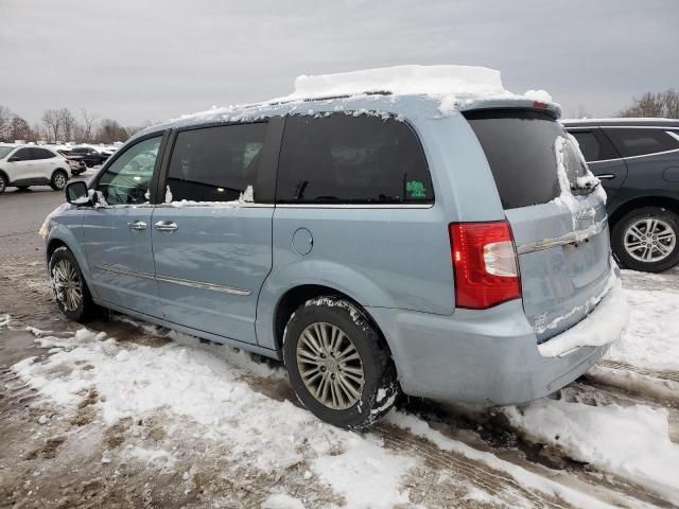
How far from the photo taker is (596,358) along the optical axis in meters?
2.69

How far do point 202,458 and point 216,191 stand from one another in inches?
64.0

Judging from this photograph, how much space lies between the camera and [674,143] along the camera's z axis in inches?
230

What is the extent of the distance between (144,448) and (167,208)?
164 centimetres

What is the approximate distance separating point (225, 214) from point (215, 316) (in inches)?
27.8

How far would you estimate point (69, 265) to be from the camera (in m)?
4.80

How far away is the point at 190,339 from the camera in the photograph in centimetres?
422

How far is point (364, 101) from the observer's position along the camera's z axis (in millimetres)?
2713

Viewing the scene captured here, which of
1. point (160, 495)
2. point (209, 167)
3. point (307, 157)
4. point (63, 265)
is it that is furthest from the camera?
point (63, 265)

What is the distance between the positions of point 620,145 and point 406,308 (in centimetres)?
501

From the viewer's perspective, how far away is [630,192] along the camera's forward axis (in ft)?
19.3

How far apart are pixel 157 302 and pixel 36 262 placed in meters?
4.75

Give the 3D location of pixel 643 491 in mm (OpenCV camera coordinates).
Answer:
(1383, 1079, 2318)

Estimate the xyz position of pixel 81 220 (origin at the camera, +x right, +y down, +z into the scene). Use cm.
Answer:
(-228, -30, 450)

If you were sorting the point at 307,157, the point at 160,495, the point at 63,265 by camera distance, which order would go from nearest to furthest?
the point at 160,495
the point at 307,157
the point at 63,265

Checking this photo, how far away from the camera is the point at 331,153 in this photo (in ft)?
9.13

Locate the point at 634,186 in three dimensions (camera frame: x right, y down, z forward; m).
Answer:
(3.41, -0.79, 5.87)

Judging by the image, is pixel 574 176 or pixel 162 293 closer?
pixel 574 176

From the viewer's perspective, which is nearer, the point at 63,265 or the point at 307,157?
the point at 307,157

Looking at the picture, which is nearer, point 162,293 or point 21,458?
point 21,458

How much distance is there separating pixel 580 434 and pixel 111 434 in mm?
2568

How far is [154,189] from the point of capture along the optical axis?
3.79 meters

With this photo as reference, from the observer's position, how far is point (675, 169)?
5.73m
